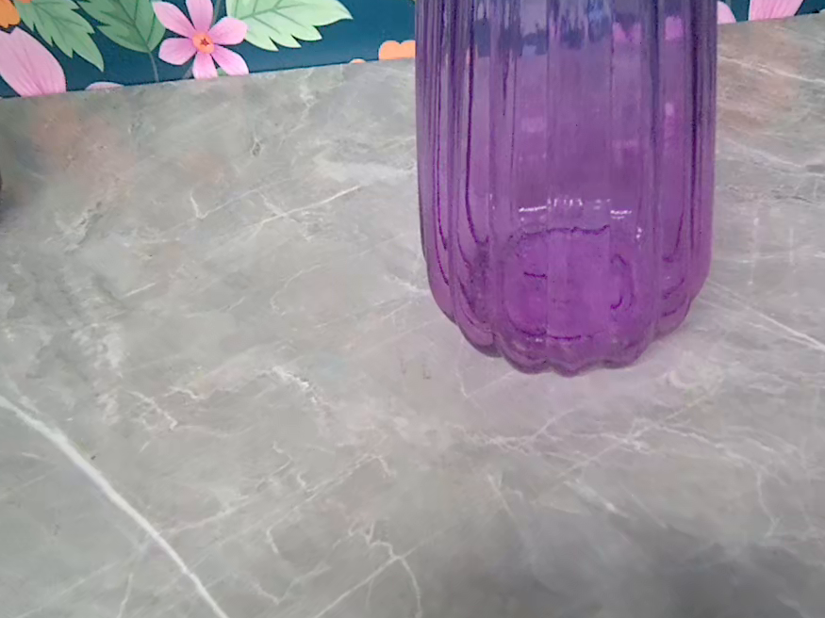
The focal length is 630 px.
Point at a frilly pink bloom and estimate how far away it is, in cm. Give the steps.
Pixel: (198, 40)
Edge pixels: (171, 35), (246, 29)
Span in the image = √((246 - 171)² + (35 - 29)²) = 75 px
Actual span ≈ 4.9 cm
Depth = focal length × actual span / span in the image = 630 × 4.9 / 75 = 41.2 cm
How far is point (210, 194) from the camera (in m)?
0.333
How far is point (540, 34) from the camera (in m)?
0.163
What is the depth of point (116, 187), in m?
0.345
